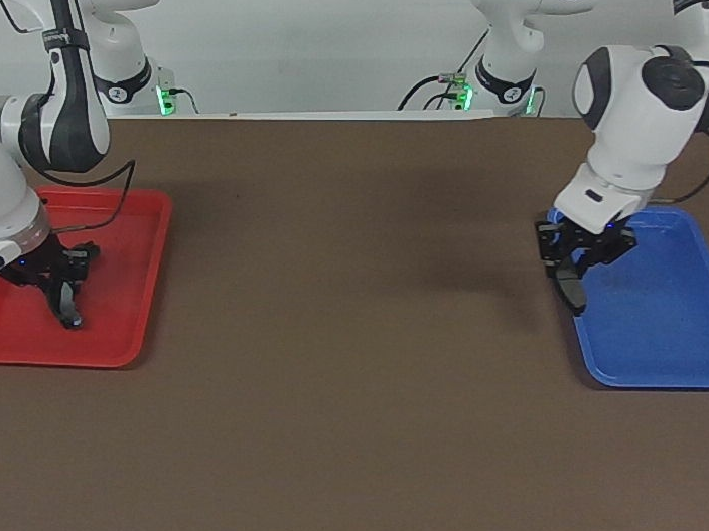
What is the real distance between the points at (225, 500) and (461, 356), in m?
0.40
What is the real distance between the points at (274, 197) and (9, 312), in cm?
47.6
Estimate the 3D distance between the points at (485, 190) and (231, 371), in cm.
57.2
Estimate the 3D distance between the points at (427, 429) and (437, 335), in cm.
15.4
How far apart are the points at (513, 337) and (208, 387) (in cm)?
47.6
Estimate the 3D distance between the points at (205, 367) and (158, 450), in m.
0.13
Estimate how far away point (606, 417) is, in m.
0.90
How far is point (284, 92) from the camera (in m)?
1.99
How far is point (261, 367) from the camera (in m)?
0.93
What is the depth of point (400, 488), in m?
0.84
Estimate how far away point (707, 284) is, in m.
1.02
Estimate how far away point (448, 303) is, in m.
1.00
